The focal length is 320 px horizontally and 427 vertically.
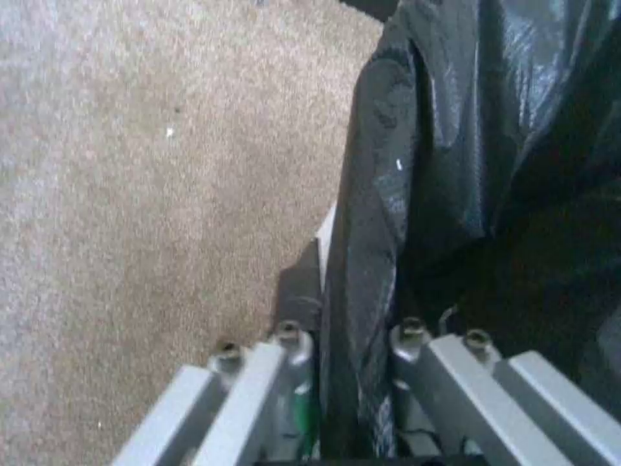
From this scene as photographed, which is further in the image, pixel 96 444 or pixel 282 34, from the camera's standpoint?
pixel 282 34

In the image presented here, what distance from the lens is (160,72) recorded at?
1.147ft

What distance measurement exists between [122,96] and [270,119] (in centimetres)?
15.9

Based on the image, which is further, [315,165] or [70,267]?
[315,165]

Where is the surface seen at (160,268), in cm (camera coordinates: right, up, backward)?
(-14.7, -2.4, -30.9)

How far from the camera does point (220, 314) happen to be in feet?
1.057

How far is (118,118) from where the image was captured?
1.060 ft

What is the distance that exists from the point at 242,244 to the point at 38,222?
18.1 centimetres

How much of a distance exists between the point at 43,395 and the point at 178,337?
106mm

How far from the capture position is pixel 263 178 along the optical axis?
36.9 centimetres

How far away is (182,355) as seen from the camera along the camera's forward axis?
303 mm

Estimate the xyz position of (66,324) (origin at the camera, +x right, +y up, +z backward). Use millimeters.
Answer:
(-211, -58, -272)

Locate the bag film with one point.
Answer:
[362,272]

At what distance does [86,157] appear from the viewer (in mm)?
304

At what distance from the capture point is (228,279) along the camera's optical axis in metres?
0.331

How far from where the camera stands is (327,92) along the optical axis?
0.428 metres

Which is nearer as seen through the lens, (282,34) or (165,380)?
(165,380)

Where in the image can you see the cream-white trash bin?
[327,241]

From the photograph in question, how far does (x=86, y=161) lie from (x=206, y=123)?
0.120 metres
